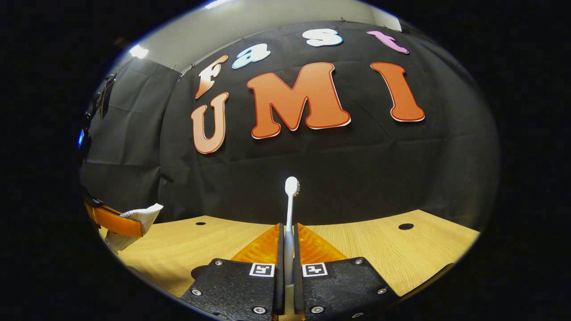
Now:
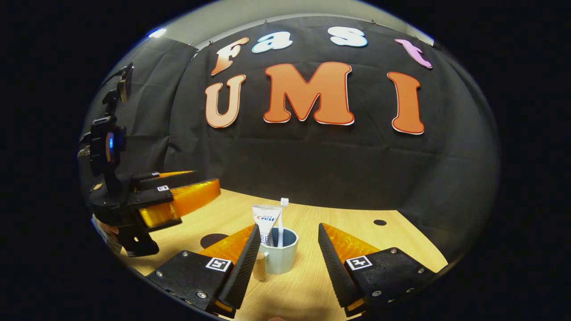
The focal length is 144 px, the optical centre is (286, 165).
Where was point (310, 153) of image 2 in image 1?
[310, 165]
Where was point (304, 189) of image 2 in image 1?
[313, 207]
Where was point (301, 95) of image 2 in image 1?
[288, 103]
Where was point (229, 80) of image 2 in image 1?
[212, 100]
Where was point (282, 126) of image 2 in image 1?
[274, 140]
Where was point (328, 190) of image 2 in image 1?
[340, 204]
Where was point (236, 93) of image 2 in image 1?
[220, 113]
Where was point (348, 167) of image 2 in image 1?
[357, 173]
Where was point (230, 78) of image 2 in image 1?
[214, 98]
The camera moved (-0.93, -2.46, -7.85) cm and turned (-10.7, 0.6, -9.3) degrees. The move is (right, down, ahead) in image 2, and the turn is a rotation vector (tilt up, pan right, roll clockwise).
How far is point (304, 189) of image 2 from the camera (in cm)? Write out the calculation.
Match in image 1: (313, 207)
Lens distortion: too large to triangulate
Estimated depth ~ 61.3 cm
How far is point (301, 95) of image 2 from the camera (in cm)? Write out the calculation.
Match in image 1: (288, 103)
Lens distortion: too large to triangulate
Estimated depth ~ 50.3 cm
